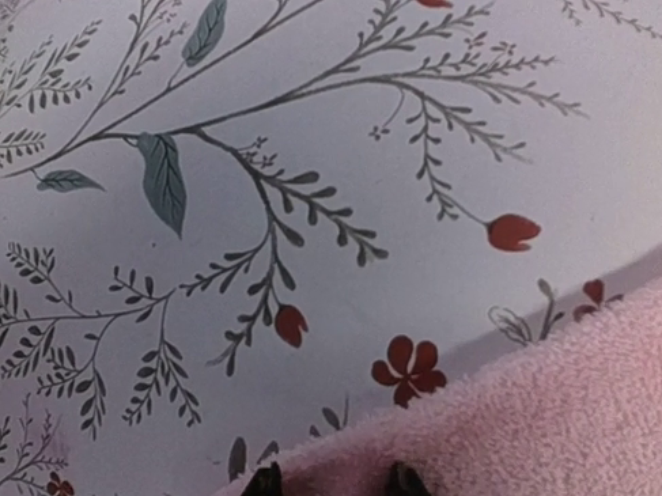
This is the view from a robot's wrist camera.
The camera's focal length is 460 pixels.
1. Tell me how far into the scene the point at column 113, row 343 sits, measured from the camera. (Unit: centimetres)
~12.9 centimetres
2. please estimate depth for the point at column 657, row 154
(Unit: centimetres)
~9.1 centimetres
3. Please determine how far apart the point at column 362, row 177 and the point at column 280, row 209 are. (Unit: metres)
~0.023 metres
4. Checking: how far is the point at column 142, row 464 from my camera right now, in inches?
~4.7 inches
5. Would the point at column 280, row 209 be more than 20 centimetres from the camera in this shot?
no
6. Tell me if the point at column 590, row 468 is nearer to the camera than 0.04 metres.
no
